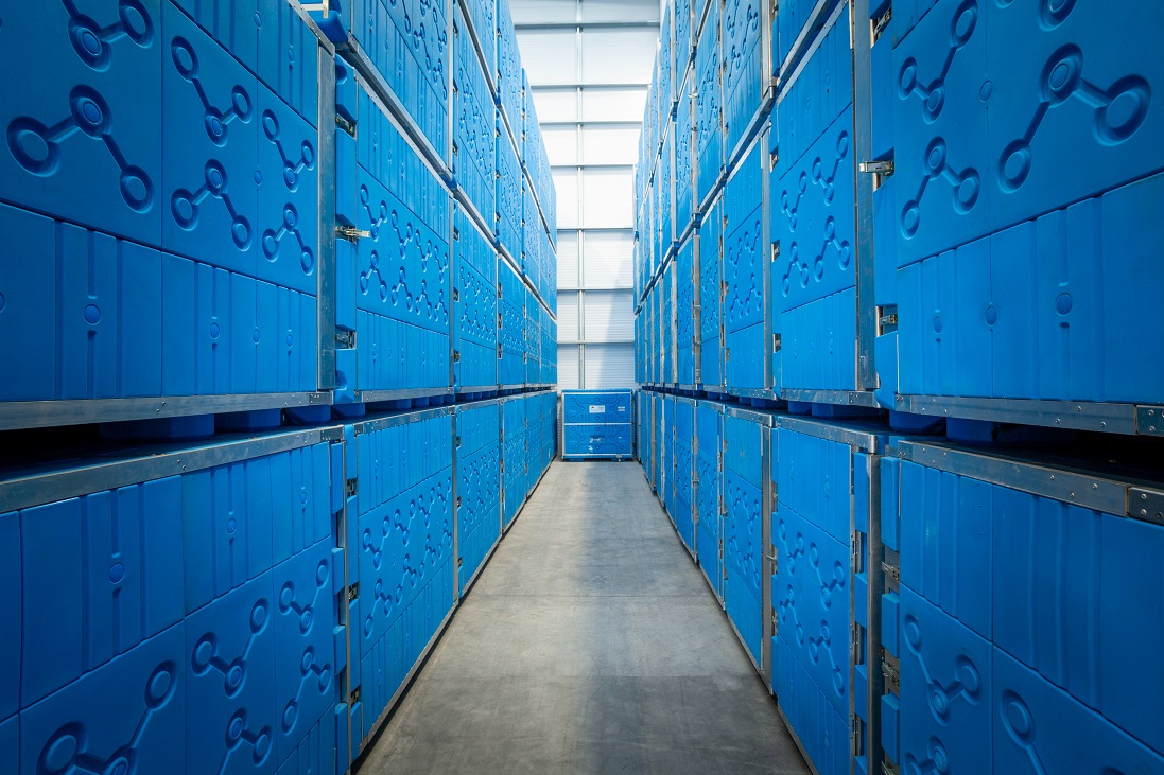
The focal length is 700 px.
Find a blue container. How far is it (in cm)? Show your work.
Position in the image: (400, 549)
Opposite edges: (370, 734), (415, 412)
Span in pixels = √((415 − 370)² + (734 − 412)²) = 325 px
True span ≈ 223.3 cm
Distance = focal length × true span / span in pixels = 700 × 223.3 / 325 = 481.0 cm
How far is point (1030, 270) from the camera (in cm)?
243.3
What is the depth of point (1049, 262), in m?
2.369
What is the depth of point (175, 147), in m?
2.742
